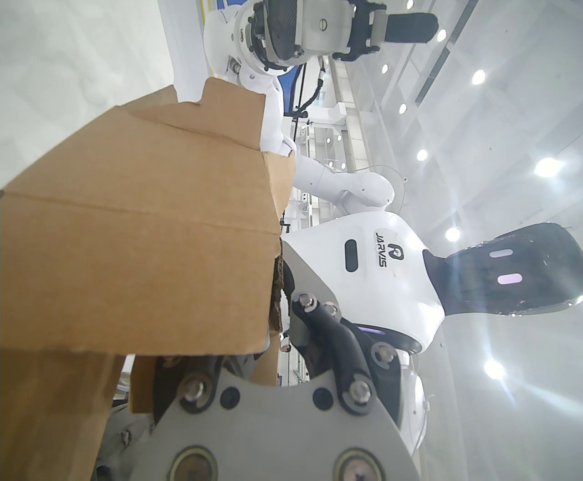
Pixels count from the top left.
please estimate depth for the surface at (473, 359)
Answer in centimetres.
The range from the camera to the surface at (473, 359) is 278.6 cm.
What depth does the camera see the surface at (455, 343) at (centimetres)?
Looking through the camera, the surface at (455, 343) is about 305.5 cm away.
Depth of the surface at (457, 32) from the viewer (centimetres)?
From where the picture was taken, the surface at (457, 32) is about 315.0 cm away.
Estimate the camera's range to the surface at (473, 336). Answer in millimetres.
The surface at (473, 336) sits 2839 mm from the camera.
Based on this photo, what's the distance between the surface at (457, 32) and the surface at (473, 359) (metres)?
The straight-line distance between the surface at (457, 32) and the surface at (473, 359) is 5.065 m.
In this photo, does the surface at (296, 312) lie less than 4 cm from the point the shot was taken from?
No
